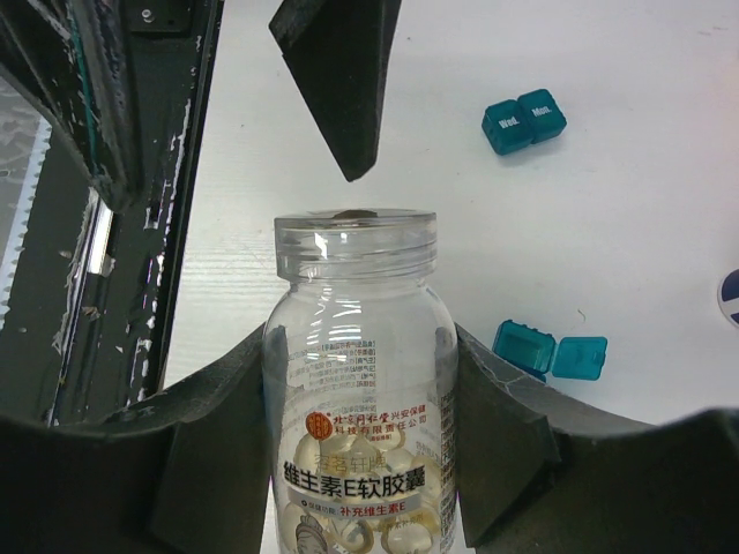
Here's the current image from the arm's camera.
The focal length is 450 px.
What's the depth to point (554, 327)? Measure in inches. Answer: 13
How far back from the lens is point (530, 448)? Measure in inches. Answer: 3
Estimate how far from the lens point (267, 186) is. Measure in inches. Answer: 14
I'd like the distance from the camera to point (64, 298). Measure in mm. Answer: 337
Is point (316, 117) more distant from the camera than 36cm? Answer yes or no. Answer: no
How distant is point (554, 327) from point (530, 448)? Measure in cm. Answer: 29
